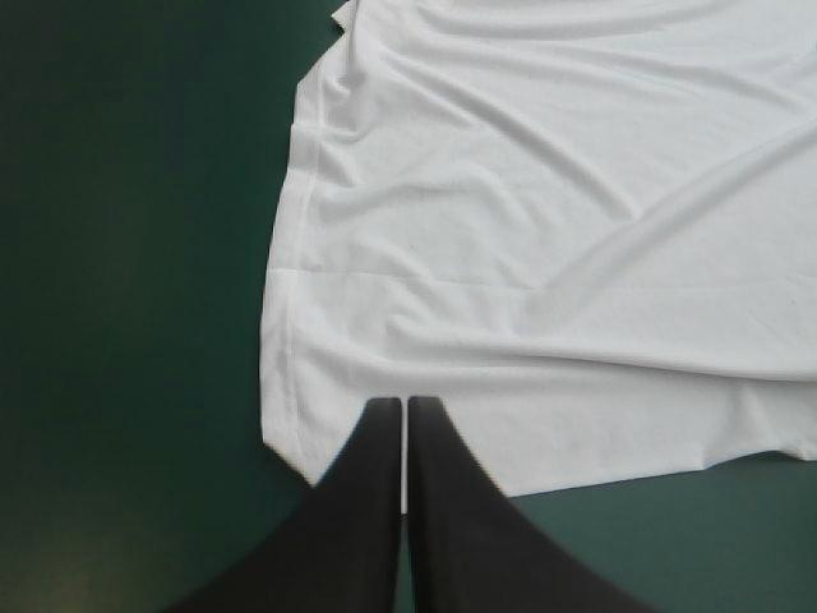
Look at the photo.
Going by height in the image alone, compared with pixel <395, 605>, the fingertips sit higher.
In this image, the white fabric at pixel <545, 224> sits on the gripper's right.
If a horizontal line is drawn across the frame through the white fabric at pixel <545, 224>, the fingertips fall below it.
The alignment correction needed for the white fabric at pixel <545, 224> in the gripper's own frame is 10.0 centimeters to the right and 5.0 centimeters down.
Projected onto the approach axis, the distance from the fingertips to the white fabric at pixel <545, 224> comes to 32.2 centimeters.
